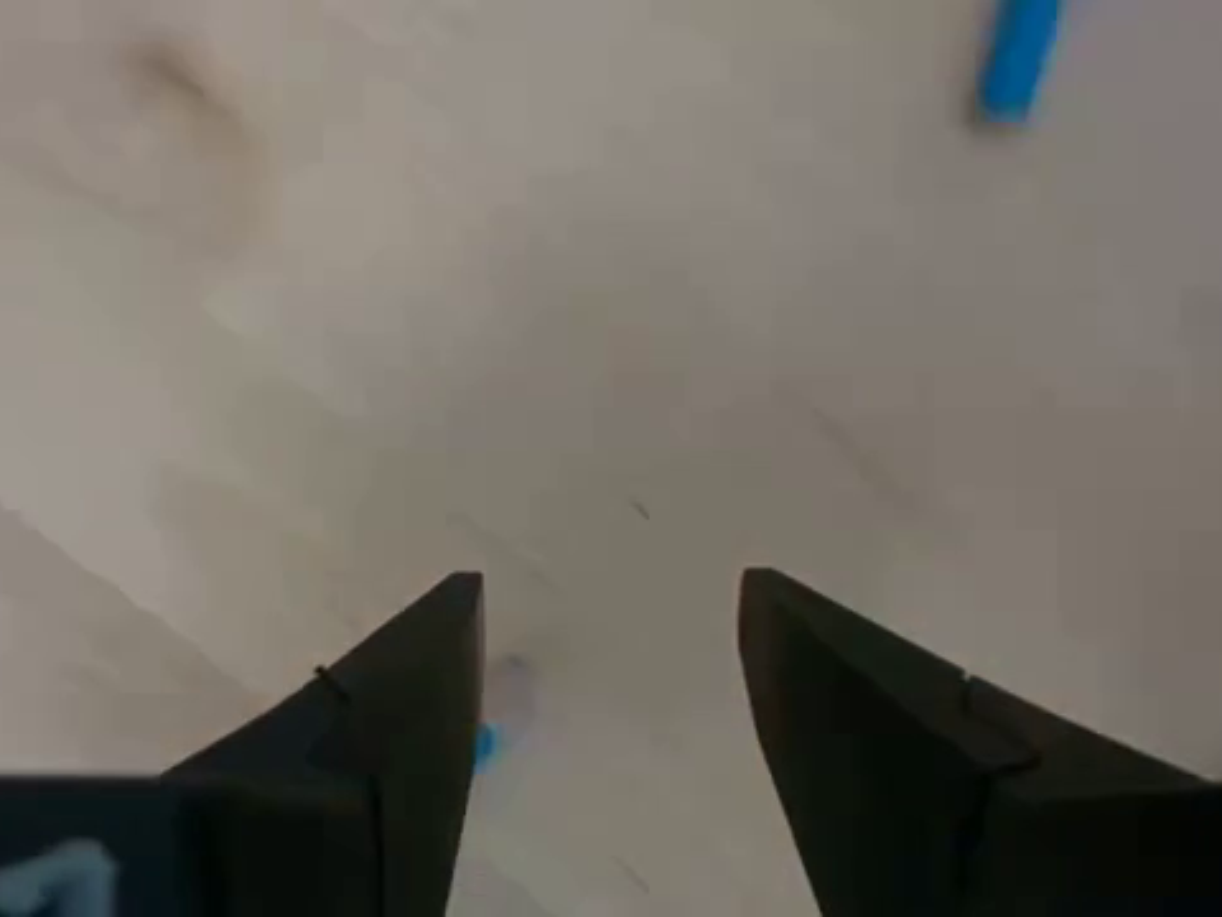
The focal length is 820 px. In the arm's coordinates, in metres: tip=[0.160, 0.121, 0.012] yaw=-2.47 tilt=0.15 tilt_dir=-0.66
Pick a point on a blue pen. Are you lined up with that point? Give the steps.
Blue pen: pixel (1017, 59)
Where the gripper would land: (602, 544)
Error right in the picture ≈ 0.060 m
Error up in the picture ≈ 0.074 m
Picture right, in the arm's axes = (cos(yaw), sin(yaw)) = (cos(-2.47), sin(-2.47)) = (-0.783, -0.622)
Picture up, in the arm's axes = (-sin(yaw), cos(yaw)) = (0.622, -0.783)
Move = error right * picture right + error up * picture up = 0.060 * (-0.783, -0.622) + 0.074 * (0.622, -0.783) = (-0.001, -0.095) m
New position = tip + move = (0.160, 0.121) + (-0.001, -0.095) = (0.159, 0.026) m
Length of the move = sqrt((-0.001)^2 + (-0.095)^2) = 0.095 m
Lined up (within 0.02 m)? 0.095 >= 0.02, so no
